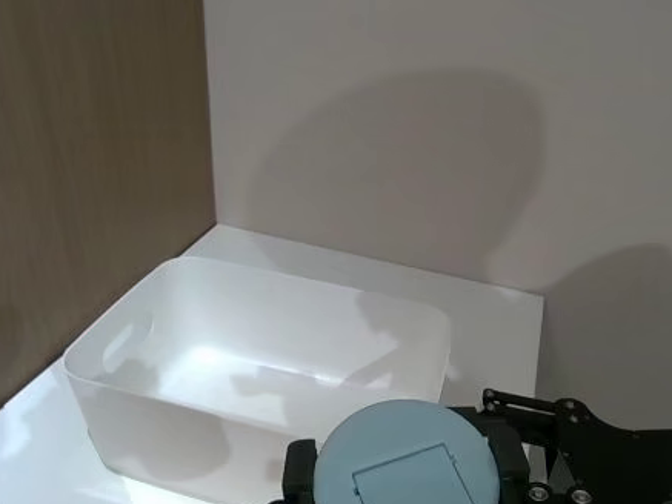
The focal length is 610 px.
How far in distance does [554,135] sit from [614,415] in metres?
0.431

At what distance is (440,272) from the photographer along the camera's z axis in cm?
84.0

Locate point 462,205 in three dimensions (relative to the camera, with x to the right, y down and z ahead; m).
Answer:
(0.165, -0.061, 0.782)

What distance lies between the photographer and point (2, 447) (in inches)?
22.16

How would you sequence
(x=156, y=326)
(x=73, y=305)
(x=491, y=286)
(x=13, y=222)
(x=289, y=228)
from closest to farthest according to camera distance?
(x=13, y=222) → (x=156, y=326) → (x=73, y=305) → (x=491, y=286) → (x=289, y=228)

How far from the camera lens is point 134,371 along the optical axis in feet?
1.960

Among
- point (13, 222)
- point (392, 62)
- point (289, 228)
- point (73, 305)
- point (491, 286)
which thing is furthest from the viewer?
point (289, 228)

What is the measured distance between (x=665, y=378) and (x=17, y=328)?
0.788 m

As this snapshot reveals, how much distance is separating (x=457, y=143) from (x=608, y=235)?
0.220m

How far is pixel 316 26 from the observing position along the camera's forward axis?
2.439 feet

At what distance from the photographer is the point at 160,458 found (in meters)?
0.501

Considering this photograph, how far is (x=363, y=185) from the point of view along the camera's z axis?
32.26 inches

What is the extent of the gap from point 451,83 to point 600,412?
521 mm

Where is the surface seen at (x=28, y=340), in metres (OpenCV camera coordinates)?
(-0.306, 0.088, 0.624)

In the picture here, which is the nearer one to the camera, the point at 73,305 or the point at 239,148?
the point at 73,305

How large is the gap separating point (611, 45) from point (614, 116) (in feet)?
0.257

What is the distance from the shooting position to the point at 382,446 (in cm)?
17.2

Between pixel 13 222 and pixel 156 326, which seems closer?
pixel 13 222

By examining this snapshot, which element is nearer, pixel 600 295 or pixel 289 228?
pixel 600 295

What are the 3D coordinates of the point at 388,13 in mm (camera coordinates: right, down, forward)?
(62, -278, 704)

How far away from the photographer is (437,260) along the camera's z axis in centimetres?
83.2

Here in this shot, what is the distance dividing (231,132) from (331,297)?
355mm

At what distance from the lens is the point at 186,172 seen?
832 millimetres
